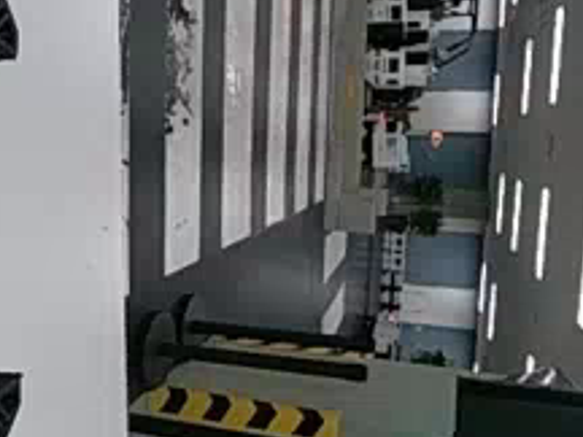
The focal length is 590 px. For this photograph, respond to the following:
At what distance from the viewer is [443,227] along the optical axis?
13.44 m

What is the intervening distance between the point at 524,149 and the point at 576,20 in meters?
3.06

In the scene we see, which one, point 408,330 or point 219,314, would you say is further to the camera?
point 408,330

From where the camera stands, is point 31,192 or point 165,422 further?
point 165,422

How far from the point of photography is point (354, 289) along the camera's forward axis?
414.02 inches

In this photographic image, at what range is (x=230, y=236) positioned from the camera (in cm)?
339.0

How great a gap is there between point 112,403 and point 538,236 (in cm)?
887.5

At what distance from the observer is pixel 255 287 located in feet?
13.15

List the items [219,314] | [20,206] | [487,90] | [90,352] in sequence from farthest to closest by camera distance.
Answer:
[487,90], [219,314], [90,352], [20,206]

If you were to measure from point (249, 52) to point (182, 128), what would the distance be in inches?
43.30

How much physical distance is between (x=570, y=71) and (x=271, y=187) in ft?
16.17

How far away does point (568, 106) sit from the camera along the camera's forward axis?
733.0 cm

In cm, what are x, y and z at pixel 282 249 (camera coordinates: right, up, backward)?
(-8.9, -24.9, -473.9)

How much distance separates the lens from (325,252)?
6.83 m

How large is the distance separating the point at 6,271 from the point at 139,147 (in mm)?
1844

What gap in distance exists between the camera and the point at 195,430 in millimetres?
1558

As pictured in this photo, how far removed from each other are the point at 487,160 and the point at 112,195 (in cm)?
1330.5

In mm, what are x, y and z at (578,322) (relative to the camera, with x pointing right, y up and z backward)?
(2906, -1060, -6265)

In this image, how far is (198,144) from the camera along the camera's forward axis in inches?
111.15

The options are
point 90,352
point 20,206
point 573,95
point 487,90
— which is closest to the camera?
point 20,206

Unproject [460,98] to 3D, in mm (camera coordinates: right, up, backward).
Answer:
(3617, 2615, -13096)

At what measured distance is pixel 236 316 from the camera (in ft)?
11.88

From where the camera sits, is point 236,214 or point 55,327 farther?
point 236,214
